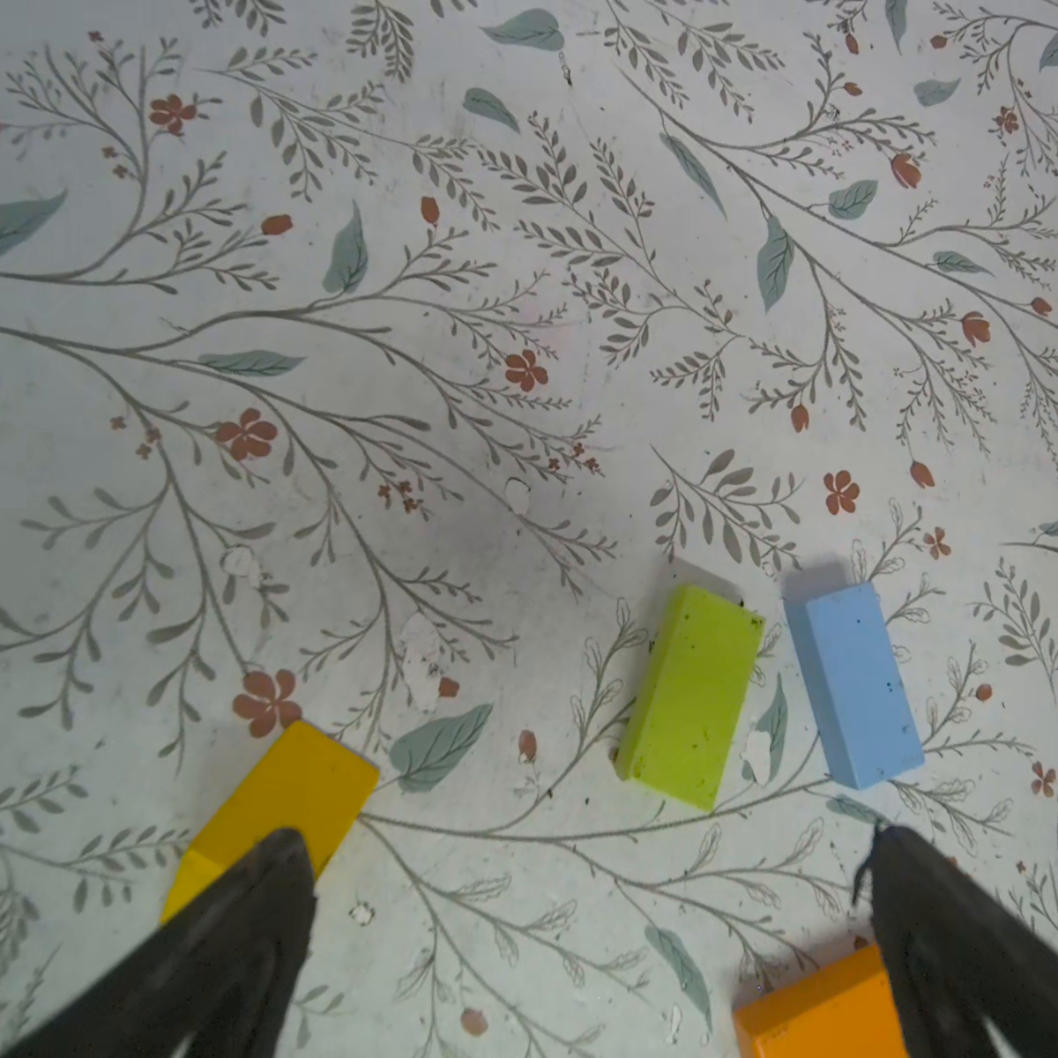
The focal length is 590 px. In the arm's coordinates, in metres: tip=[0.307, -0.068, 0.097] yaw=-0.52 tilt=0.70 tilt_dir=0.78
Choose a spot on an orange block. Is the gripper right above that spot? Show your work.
Orange block: pixel (816, 1004)
Spot straight below the gripper: (523, 763)
Gap right in the picture ≈ 0.090 m
Gap up in the picture ≈ -0.067 m
Picture right, in the arm's axes = (cos(yaw), sin(yaw)) = (cos(-0.52), sin(-0.52)) = (0.868, -0.497)
Picture up, in the arm's axes = (-sin(yaw), cos(yaw)) = (0.497, 0.868)
Move = gap right · picture right + gap up · picture up = 0.090 · (0.868, -0.497) + (-0.067) · (0.497, 0.868) = (0.045, -0.103) m
Target = tip + move = (0.307, -0.068) + (0.045, -0.103) = (0.352, -0.171) m
Length of the move = √(0.045² + (-0.103)²) = 0.112 m
Lined up (within 0.02 m)? 0.112 ≥ 0.02, so no
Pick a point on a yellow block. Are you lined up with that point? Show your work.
Yellow block: pixel (278, 808)
Spot straight below the gripper: (523, 763)
Gap right in the picture ≈ -0.065 m
Gap up in the picture ≈ -0.005 m
Picture right, in the arm's axes = (cos(yaw), sin(yaw)) = (cos(-0.52), sin(-0.52)) = (0.868, -0.497)
Picture up, in the arm's axes = (-sin(yaw), cos(yaw)) = (0.497, 0.868)
Move = gap right · picture right + gap up · picture up = -0.065 · (0.868, -0.497) + (-0.005) · (0.497, 0.868) = (-0.059, 0.028) m
Target = tip + move = (0.307, -0.068) + (-0.059, 0.028) = (0.248, -0.040) m
Length of the move = √((-0.059)² + 0.028²) = 0.065 m
Lined up (within 0.02 m)? 0.065 ≥ 0.02, so no
